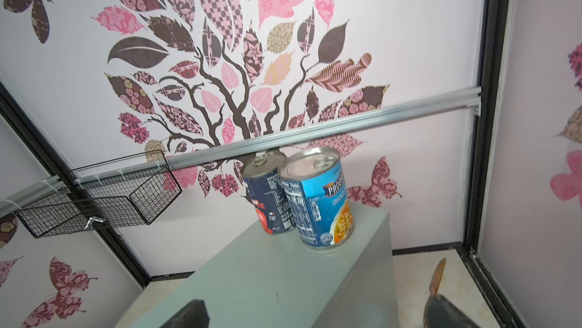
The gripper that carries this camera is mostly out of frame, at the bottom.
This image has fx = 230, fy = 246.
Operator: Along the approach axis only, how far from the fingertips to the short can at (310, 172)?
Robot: Approx. 7.6 inches.
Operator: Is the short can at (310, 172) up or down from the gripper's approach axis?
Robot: Down.
